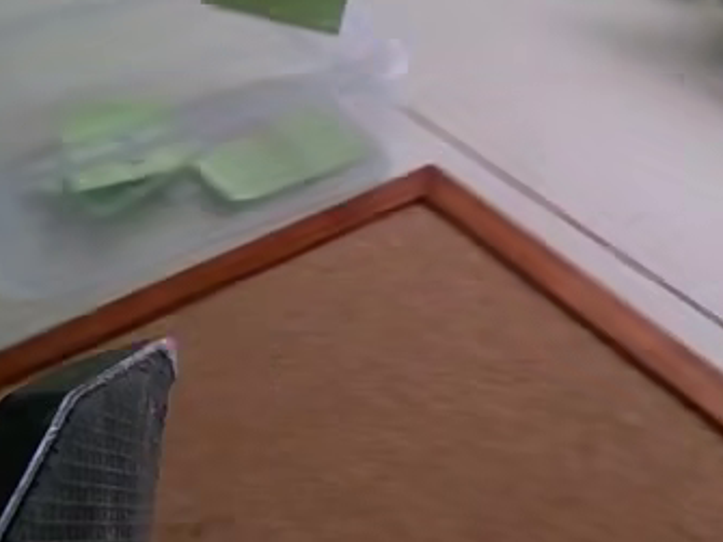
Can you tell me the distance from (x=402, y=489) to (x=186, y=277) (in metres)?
0.130

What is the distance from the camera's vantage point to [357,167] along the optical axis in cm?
38.0

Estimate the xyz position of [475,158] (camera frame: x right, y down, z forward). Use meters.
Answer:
(0.051, -0.049, 0.378)

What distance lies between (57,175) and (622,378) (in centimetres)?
26.3

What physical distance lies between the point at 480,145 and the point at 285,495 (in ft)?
0.642

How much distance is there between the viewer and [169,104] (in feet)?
1.418

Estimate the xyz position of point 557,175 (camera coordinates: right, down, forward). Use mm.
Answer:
(83, -40, 358)

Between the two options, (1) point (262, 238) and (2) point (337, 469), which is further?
(1) point (262, 238)

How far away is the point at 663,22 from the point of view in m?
0.463

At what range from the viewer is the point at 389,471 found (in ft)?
0.832

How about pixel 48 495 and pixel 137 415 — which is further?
pixel 137 415

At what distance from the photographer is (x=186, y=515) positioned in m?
0.247

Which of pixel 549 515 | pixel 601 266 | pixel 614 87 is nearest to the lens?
pixel 549 515

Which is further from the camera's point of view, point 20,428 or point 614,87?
point 614,87

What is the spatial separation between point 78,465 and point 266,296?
0.820ft

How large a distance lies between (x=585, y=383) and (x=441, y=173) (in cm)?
12.8

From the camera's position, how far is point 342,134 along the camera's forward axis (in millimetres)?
400

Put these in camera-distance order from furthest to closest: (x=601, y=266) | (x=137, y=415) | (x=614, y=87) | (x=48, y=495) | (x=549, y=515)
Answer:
(x=614, y=87) → (x=601, y=266) → (x=549, y=515) → (x=137, y=415) → (x=48, y=495)

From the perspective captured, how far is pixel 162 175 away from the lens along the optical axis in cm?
38.7

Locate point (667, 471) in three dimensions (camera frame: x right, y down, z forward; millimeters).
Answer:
(91, 59, 244)

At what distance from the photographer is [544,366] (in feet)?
0.925

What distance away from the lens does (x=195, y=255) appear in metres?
0.342

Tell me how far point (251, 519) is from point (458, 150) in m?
0.202
